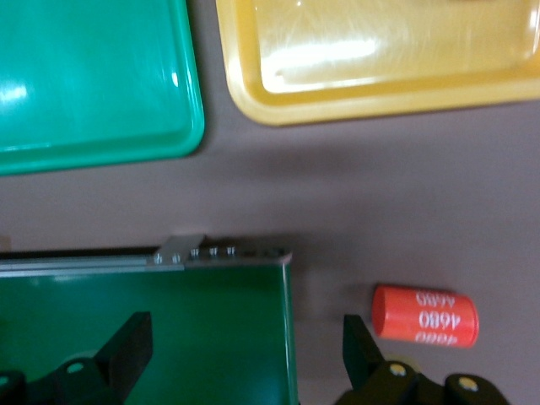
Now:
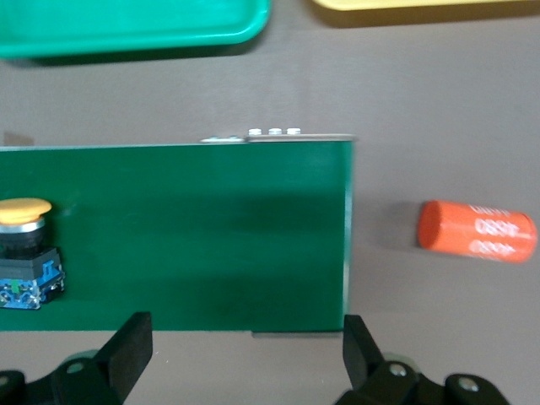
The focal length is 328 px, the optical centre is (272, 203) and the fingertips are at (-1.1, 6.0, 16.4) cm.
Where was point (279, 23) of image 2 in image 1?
[221, 127]
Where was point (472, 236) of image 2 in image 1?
[416, 329]
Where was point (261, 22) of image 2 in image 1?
[199, 137]
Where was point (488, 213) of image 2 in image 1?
[433, 304]
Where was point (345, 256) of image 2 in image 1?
[288, 360]
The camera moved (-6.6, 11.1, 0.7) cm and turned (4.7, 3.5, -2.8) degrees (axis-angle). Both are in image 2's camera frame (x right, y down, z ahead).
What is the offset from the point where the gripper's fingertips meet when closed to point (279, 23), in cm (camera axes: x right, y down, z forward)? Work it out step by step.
In image 1: (221, 127)
Lens distortion: small
With the camera's turn undone = (221, 127) rotated by (-4.7, -3.5, 2.8) degrees = (204, 151)
Disparity in y = 151 - 23 = 128 px
Pixels from centre = 151 - 203 = -52 px
Depth = (focal length × move down - pixels from centre × move ahead) / disparity = (328 × 11.1 - (-52) × 0.7) / 128 = (3640.8 - (-36.4)) / 128 = 3677.2 / 128 = 28.7 cm
Right of the camera ≈ 0.7 cm
Down from the camera ≈ -15.9 cm
Offset = (right, down, depth) - fingertips = (0.7, -15.9, 28.7) - (-1.1, 6.0, 16.4) = (1.8, -21.9, 12.3) cm
Between the fingers? no
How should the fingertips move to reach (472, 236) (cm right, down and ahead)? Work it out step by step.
In image 1: (416, 329)
Lens distortion: small
With the camera's turn undone = (416, 329) rotated by (-4.7, -3.5, 2.8) degrees = (390, 364)
Disparity in y = 364 - 236 = 128 px
Pixels from centre = 364 - 203 = 161 px
Depth = (focal length × move down - pixels from centre × move ahead) / disparity = (328 × 11.1 - 161 × 0.7) / 128 = (3640.8 - 112.7) / 128 = 3528.1 / 128 = 27.6 cm
Right of the camera ≈ 17.0 cm
Down from the camera ≈ 2.8 cm
Offset = (right, down, depth) - fingertips = (17.0, 2.8, 27.6) - (-1.1, 6.0, 16.4) = (18.1, -3.2, 11.2) cm
Between the fingers? no
